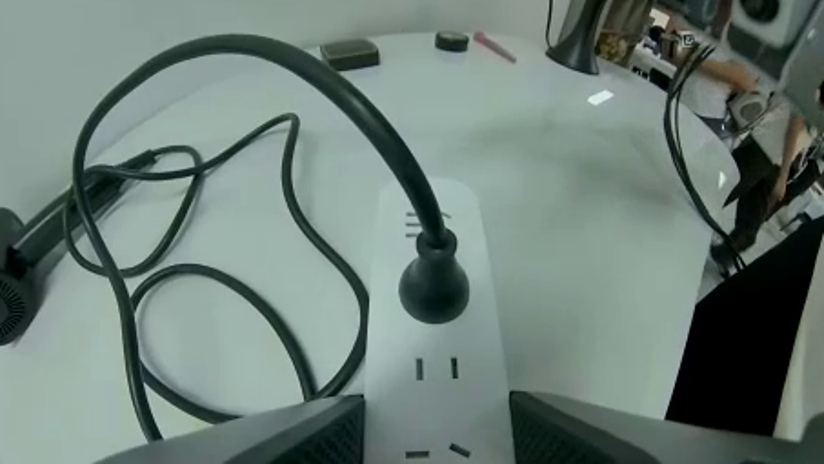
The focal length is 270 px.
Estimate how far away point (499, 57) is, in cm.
32.4
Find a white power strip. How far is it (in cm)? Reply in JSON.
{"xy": [446, 342], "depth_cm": 10.1}
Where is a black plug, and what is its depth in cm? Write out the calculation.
Pixel: (430, 286)
Edges: (402, 275), (466, 275)
Size in pixels = 466 − 402 = 64 px
True size ≈ 2.4 cm
Depth = focal length × true size ÷ size in pixels = 270 × 2.4 ÷ 64 = 10.1 cm
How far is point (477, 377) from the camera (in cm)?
9.7
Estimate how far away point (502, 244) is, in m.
0.160
